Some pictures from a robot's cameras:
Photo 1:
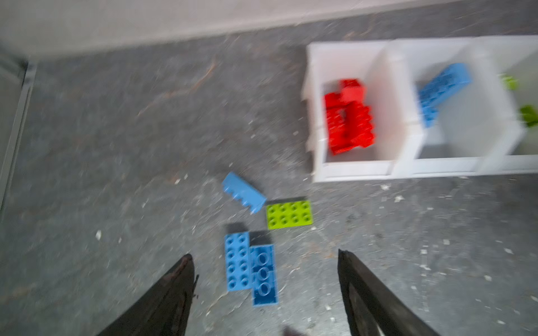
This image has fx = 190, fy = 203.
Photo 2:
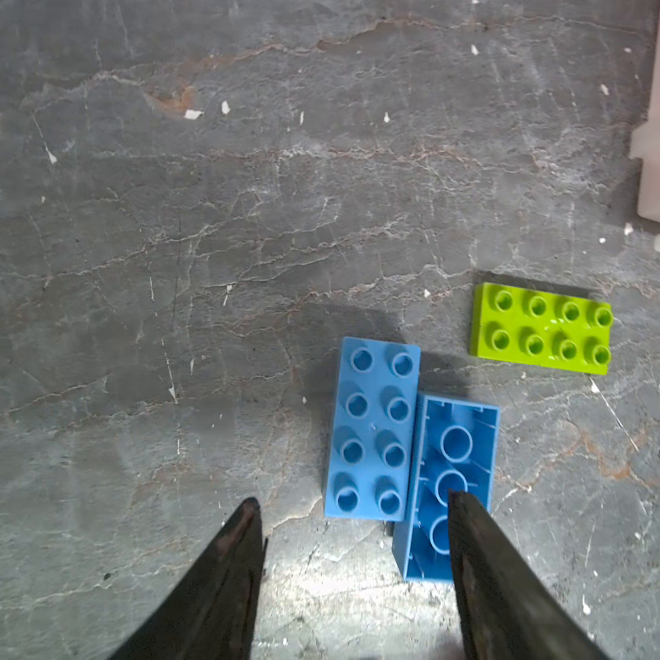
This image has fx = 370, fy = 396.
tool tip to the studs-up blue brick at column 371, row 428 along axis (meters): 0.048
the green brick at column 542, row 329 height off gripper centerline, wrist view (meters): up by 0.007
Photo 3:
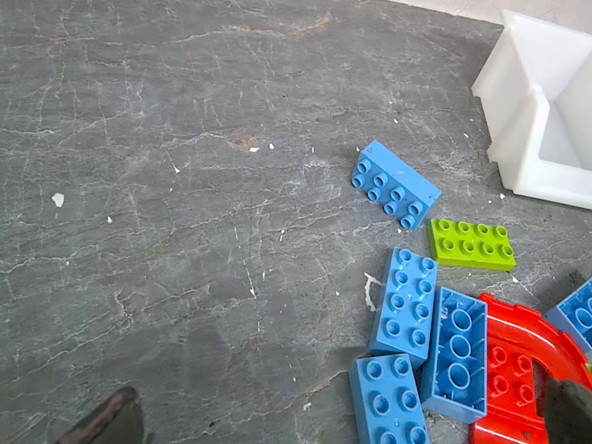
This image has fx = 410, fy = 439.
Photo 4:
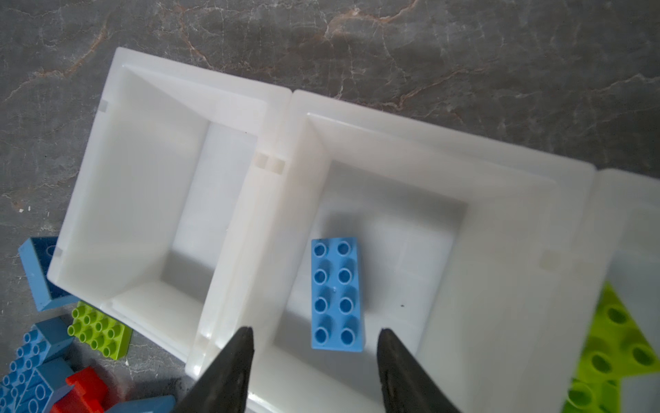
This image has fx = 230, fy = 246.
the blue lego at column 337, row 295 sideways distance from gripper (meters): right by 0.015
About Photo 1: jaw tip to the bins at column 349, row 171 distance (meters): 0.203
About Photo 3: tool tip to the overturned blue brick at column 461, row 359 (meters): 0.168
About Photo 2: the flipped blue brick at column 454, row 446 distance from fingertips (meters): 0.068
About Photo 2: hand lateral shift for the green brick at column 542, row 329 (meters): right by 0.084
